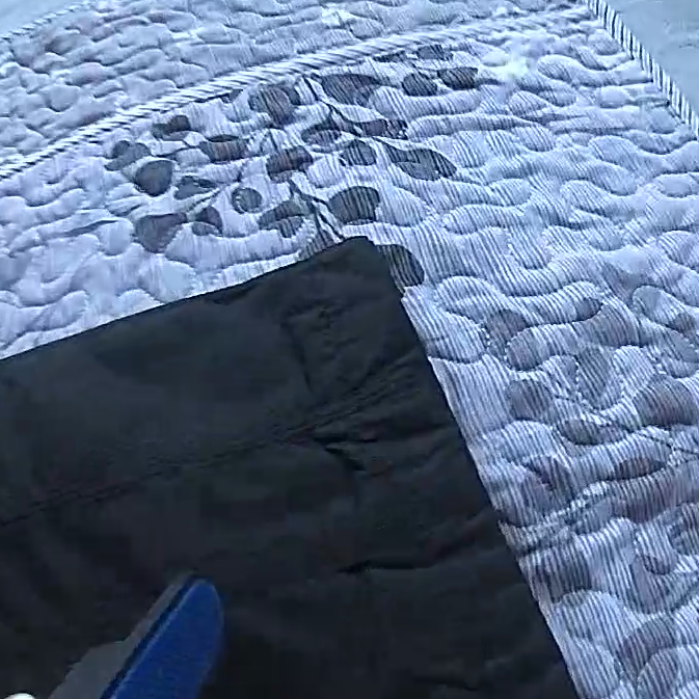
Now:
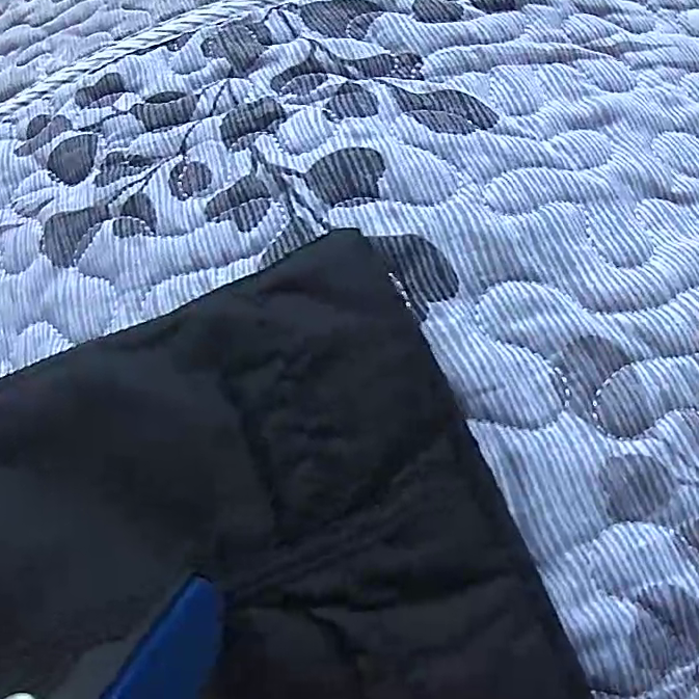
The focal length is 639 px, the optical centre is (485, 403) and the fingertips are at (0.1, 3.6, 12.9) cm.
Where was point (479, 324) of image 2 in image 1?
[435, 301]
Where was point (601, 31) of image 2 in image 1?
[534, 105]
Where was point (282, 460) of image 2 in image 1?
[318, 360]
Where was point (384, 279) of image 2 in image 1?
[379, 269]
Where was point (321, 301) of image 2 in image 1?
[348, 274]
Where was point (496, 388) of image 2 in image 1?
[444, 338]
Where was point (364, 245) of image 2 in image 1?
[370, 246]
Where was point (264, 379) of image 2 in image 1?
[309, 316]
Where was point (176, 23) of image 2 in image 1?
[227, 80]
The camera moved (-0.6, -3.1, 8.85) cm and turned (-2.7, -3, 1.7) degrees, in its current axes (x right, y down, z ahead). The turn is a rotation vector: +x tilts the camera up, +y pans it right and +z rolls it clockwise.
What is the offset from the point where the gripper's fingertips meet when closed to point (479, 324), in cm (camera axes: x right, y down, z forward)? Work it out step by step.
In image 1: (435, 301)
Lens distortion: small
With the camera's turn undone = (435, 301) rotated by (2.7, 3, -1.7) degrees = (465, 271)
Parallax in y = 271 - 324 = -53 px
Pixels from centre = 271 - 403 = -132 px
Depth = (focal length * move down - pixels from centre * move ahead) / parallax = (639 * (-3.1) - (-132) * 8.85) / (-53) = (-1980.9 - (-1168.2)) / (-53) = -812.7 / (-53) = 15.3 cm
Right of the camera = (x - centre x) * depth / focal length = (479 - 485) * 15.3 / 639 = -0.1 cm
Down from the camera = (y - centre y) * depth / focal length = (324 - 403) * 15.3 / 639 = -1.9 cm
From the fingertips = (right, down, depth) - fingertips = (-0.1, -1.9, 15.3) - (0.1, 3.6, 12.9) = (-0.2, -5.5, 2.4) cm
Between the fingers? no
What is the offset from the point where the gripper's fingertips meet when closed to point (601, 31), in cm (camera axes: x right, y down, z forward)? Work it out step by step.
In image 1: (534, 105)
Lens distortion: too large to triangulate
Depth ≈ 19.1 cm
Right of the camera ≈ 4.0 cm
Down from the camera ≈ -12.8 cm
From the fingertips = (right, down, depth) - fingertips = (4.0, -12.8, 19.1) - (0.1, 3.6, 12.9) = (3.9, -16.4, 6.2) cm
Between the fingers? no
